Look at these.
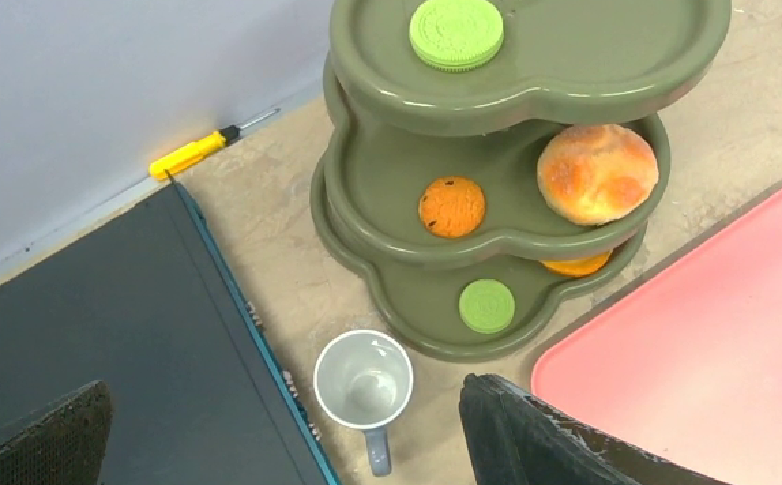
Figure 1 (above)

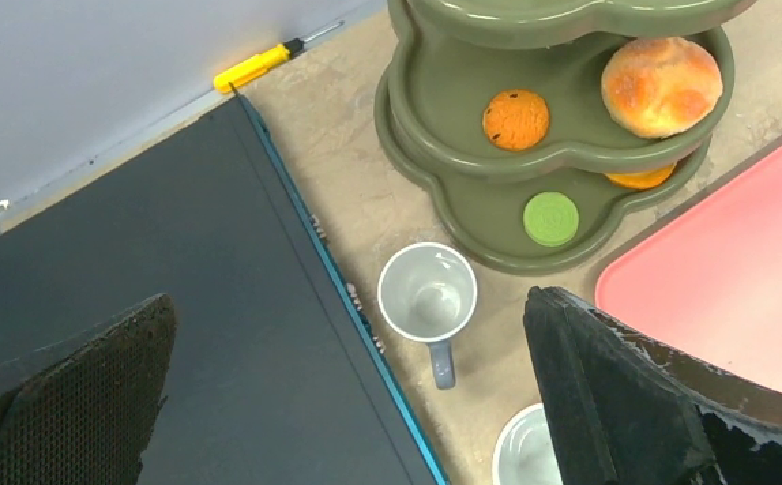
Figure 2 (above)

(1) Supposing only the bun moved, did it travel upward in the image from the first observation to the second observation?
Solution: Yes
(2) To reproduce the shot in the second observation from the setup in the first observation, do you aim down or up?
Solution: Down
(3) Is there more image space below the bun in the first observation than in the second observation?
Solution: No
